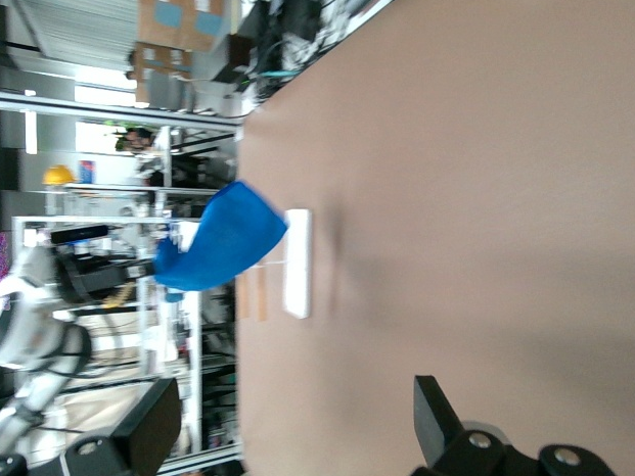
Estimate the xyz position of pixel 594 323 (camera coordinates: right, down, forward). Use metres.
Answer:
(0.239, 0.074, 0.334)

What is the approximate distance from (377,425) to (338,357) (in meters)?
0.150

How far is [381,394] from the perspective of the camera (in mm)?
620

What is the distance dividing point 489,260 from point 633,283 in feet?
0.466

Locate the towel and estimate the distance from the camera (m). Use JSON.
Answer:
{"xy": [226, 243], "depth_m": 0.612}

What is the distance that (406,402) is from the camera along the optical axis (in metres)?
0.567

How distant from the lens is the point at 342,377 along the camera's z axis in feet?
2.413

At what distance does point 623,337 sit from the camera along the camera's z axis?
31.5cm

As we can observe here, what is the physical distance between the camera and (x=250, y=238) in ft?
2.048

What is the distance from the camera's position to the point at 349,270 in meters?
0.712

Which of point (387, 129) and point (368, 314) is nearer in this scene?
point (387, 129)

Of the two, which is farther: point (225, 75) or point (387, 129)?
point (225, 75)

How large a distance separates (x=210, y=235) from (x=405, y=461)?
17.34 inches

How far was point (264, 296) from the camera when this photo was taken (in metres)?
1.132

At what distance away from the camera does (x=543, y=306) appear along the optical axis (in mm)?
377

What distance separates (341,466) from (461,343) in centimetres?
42.5

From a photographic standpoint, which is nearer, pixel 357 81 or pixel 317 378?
pixel 357 81

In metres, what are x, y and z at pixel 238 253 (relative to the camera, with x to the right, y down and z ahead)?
(-0.123, 0.025, 0.622)
